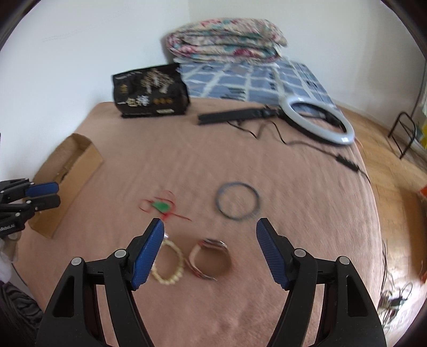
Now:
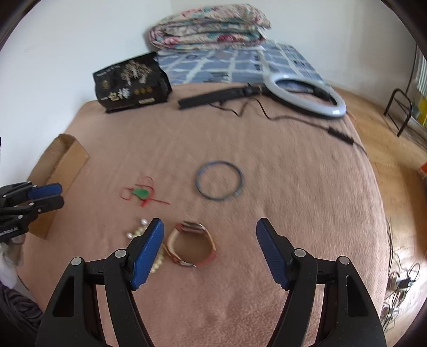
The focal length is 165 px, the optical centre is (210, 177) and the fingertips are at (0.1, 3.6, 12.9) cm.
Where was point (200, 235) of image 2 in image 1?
[220, 252]
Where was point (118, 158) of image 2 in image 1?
[136, 168]
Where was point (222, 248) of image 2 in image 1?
[239, 264]
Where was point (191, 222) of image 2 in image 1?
[213, 239]
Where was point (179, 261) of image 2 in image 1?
[200, 274]
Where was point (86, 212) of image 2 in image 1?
[101, 219]
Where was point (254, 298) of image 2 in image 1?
[264, 308]
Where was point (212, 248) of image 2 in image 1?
[231, 264]
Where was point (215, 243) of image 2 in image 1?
[233, 259]
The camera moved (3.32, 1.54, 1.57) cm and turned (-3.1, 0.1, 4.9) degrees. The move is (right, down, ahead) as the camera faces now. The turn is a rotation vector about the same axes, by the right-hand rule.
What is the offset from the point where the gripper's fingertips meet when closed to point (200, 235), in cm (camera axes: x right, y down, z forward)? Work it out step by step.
Match in image 1: (220, 252)
Lens distortion: too large to triangulate
Depth by eye ≈ 20.0 cm
Right of the camera ≈ -1.2 cm
Down from the camera ≈ 7.4 cm
Offset = (right, down, depth) - fingertips = (-1.2, 7.4, 20.0) - (0.1, 3.6, 12.9) = (-1.3, 3.8, 7.1) cm
Between the fingers? no
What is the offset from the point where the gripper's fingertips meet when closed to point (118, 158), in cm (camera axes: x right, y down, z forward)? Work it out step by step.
Match in image 1: (136, 168)
Lens distortion: too large to triangulate
Depth by eye ≈ 30.2 cm
Right of the camera ≈ -18.9 cm
Down from the camera ≈ -3.9 cm
Offset = (right, down, depth) - fingertips = (-18.9, -3.9, 30.2) - (0.1, 3.6, 12.9) = (-19.0, -7.5, 17.3) cm
Between the fingers? no
